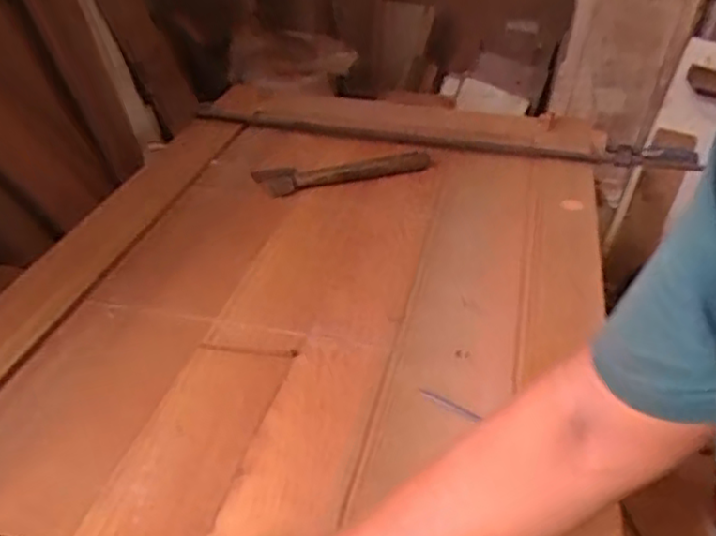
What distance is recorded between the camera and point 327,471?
2.456 feet

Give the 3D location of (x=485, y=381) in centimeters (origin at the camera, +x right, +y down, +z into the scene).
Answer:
(15.5, 13.9, 84.3)

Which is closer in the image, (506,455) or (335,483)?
(506,455)

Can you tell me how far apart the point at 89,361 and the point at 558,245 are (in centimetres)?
73.2

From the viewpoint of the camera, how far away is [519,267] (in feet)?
3.548

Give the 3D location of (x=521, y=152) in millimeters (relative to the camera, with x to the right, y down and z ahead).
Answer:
(323, -229, 1372)

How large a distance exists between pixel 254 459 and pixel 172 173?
0.665 meters

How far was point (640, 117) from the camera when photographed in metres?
2.264

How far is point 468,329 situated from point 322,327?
19.9 cm

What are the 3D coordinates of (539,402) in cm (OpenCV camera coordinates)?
(12.3, 9.2, 47.2)

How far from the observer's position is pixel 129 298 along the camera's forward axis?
1062mm

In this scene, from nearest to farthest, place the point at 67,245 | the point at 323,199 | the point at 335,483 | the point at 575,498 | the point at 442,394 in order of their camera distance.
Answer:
the point at 575,498
the point at 335,483
the point at 442,394
the point at 67,245
the point at 323,199

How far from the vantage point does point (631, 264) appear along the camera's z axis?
218.7cm

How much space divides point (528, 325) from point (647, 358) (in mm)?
556

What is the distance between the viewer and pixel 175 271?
3.584 feet

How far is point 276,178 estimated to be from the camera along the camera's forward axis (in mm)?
1231

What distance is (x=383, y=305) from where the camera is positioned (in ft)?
3.331

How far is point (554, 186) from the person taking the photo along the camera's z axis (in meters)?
1.258

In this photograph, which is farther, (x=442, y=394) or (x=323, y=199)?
(x=323, y=199)

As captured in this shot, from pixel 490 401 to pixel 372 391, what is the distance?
5.59 inches

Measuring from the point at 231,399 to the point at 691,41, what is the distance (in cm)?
201.1

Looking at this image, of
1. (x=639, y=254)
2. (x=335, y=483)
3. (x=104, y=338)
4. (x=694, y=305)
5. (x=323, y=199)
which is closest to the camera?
(x=694, y=305)

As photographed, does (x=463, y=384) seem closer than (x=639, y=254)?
Yes
